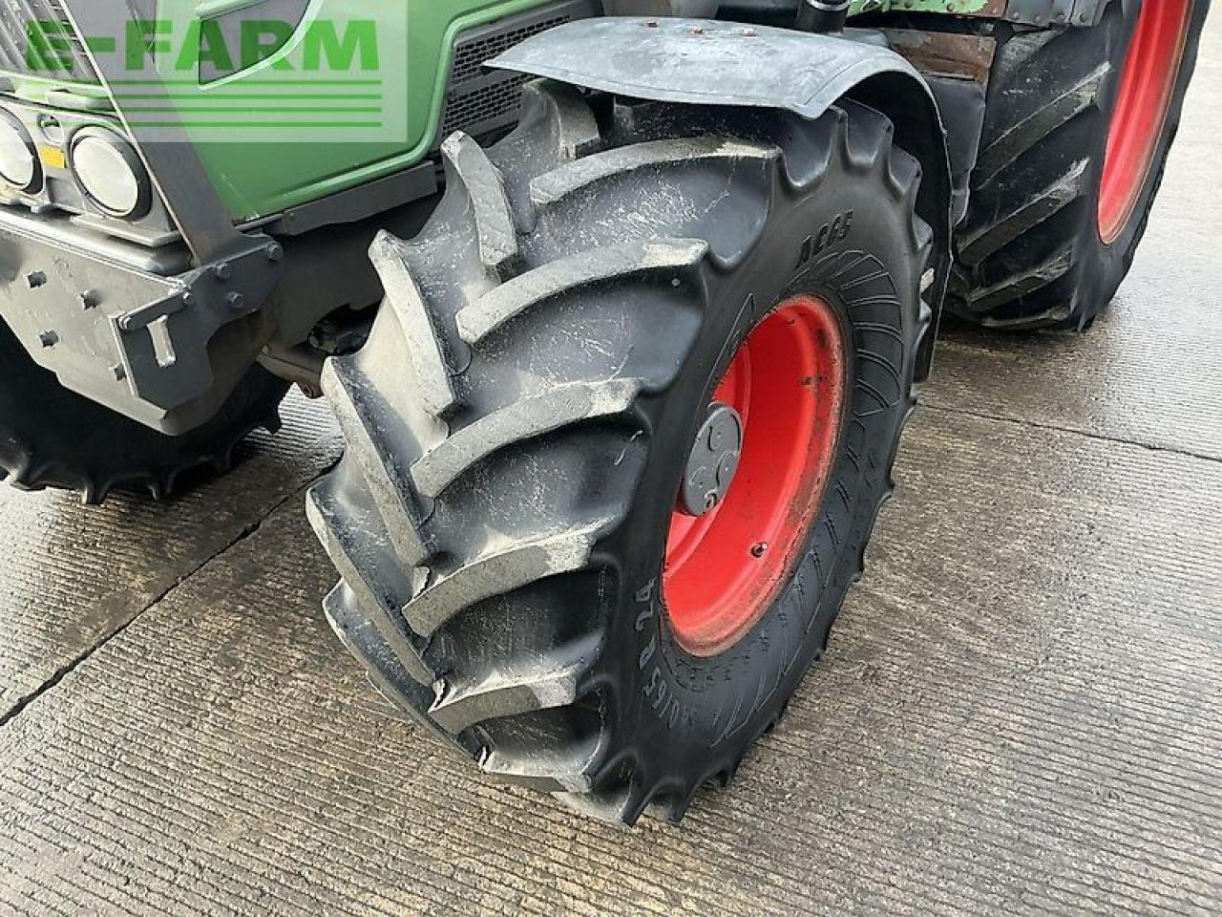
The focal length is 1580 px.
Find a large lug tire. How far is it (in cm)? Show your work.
Pixel: (601, 432)
Opposite edges: (479, 762), (742, 114)
Span in pixels = √((742 - 479)² + (762 - 114)²) = 699 px
Actual span ≈ 109.9 cm
Distance from the camera = focal length · actual span / span in pixels = 1580 · 109.9 / 699 = 248.4 cm
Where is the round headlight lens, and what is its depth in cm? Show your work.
Pixel: (110, 173)
Opposite edges: (81, 131), (140, 215)
Span in pixels = √((140 - 81)² + (215 - 131)²) = 103 px
Actual span ≈ 16.7 cm
Distance from the camera = focal length · actual span / span in pixels = 1580 · 16.7 / 103 = 256.2 cm
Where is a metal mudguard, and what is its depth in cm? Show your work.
Pixel: (758, 83)
Opposite edges: (527, 39), (945, 145)
Span in pixels = √((945 - 527)² + (145 - 39)²) = 431 px
Actual span ≈ 69.1 cm
Distance from the camera = focal length · actual span / span in pixels = 1580 · 69.1 / 431 = 253.3 cm
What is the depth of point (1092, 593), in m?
3.589
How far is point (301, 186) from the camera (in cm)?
274.2
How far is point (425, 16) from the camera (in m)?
2.754
